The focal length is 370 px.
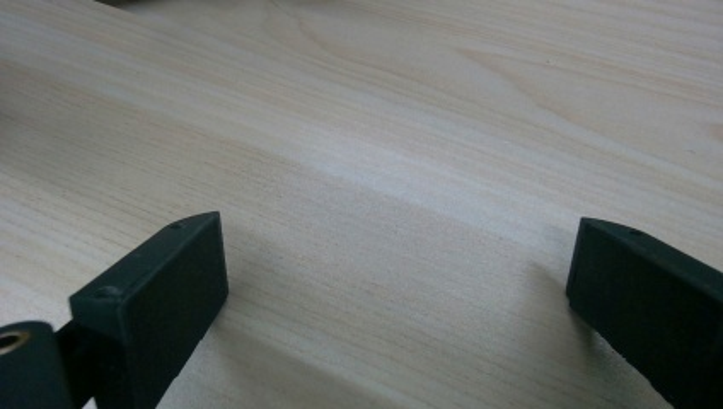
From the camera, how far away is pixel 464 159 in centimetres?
11.6

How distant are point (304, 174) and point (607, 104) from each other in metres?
0.10

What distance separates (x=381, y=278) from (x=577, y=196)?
63 mm

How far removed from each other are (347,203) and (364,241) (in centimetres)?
1.3

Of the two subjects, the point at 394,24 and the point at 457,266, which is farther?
the point at 394,24

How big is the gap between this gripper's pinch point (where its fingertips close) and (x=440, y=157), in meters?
0.03

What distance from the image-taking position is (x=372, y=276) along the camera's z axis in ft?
0.33

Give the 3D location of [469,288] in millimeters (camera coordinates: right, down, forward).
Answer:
(29, 22, 97)

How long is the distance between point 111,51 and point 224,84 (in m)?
0.05

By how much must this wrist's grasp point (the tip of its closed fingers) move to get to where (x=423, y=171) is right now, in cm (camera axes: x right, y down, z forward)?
(1.0, -1.7, 0.2)

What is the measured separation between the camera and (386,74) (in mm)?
134

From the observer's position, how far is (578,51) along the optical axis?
0.14 metres

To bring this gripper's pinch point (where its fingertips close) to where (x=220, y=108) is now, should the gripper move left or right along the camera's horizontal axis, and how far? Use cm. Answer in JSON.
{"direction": "left", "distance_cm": 5.7}

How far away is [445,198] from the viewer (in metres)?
0.11

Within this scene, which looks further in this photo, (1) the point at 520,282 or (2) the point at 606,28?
(2) the point at 606,28

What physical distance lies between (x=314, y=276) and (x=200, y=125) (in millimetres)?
66

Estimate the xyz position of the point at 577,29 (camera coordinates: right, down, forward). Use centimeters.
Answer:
(8.4, -6.8, 14.3)

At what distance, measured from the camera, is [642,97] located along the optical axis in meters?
0.13

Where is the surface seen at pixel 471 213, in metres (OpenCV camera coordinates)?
(0.032, 0.003, 0.107)

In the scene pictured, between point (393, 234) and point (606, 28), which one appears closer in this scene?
point (393, 234)

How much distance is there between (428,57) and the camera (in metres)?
0.14

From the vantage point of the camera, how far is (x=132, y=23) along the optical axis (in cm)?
14.8

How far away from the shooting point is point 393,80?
0.434 ft

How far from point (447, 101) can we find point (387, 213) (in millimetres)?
48

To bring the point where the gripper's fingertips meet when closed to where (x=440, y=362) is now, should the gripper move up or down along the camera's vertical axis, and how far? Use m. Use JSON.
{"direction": "down", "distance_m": 0.032}
